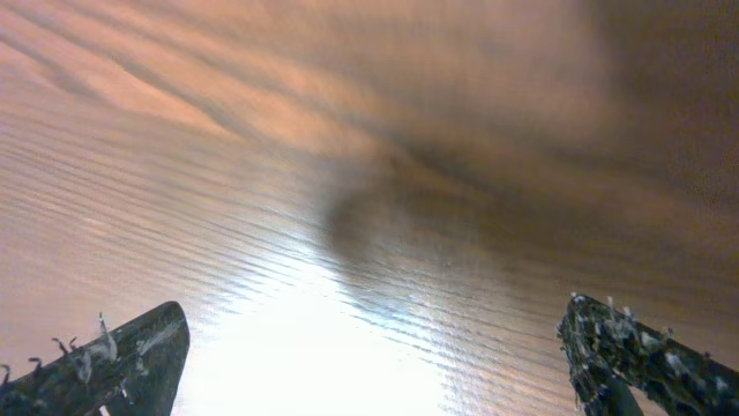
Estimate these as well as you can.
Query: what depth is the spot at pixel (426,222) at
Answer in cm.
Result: 13.6 cm
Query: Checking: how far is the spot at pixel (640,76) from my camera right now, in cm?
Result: 12.2 cm
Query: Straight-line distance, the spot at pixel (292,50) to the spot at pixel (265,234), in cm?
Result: 7.4 cm
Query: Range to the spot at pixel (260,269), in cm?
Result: 15.0 cm
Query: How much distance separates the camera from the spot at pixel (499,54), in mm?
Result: 131 mm
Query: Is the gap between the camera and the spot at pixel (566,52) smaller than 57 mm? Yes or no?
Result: no
